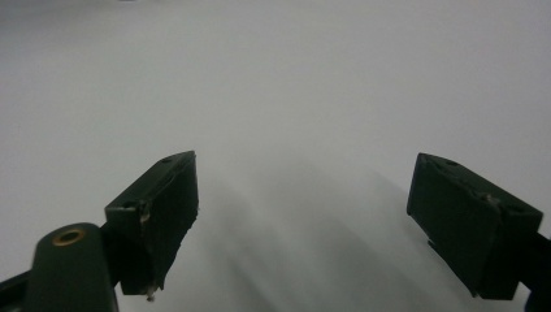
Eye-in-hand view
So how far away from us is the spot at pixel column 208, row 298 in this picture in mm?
115 mm

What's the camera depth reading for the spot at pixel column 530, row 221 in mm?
63 mm

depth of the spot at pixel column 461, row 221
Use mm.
75 mm

